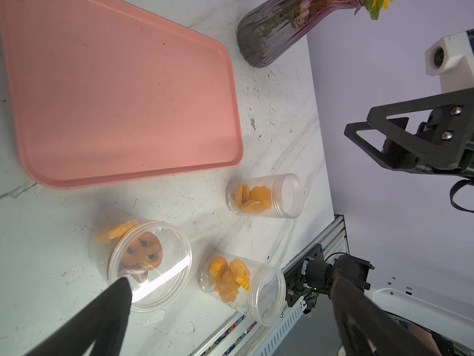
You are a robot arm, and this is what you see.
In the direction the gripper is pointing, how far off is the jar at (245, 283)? 10.9 centimetres
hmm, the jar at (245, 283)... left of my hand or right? right
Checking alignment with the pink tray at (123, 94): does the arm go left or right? left
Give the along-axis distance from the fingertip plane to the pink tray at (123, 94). 21.9 centimetres
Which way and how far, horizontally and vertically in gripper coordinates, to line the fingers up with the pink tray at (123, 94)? left by 14.7 centimetres, then up by 5.8 centimetres
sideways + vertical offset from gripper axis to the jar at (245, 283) right by 1.5 centimetres, then down by 14.5 centimetres
